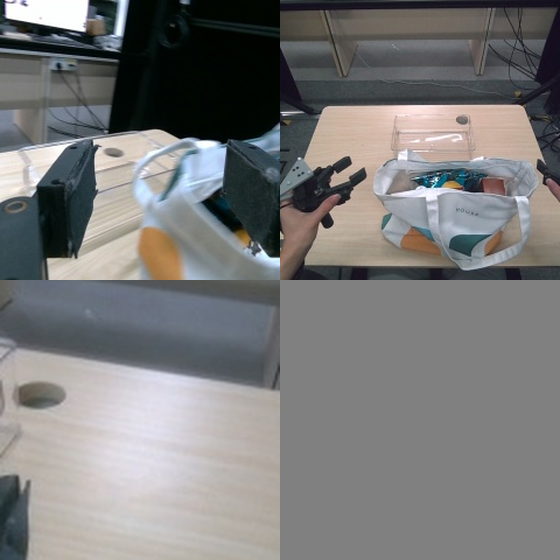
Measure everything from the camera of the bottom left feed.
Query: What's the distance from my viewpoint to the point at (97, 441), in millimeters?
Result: 432 mm or so.
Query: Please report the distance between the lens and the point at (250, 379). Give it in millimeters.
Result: About 1885 mm from the camera.
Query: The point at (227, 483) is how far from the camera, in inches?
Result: Its depth is about 15.6 in.
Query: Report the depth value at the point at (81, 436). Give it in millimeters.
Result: Around 437 mm.
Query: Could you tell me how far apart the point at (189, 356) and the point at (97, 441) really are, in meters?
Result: Roughly 1.600 m.
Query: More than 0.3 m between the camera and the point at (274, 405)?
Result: Yes
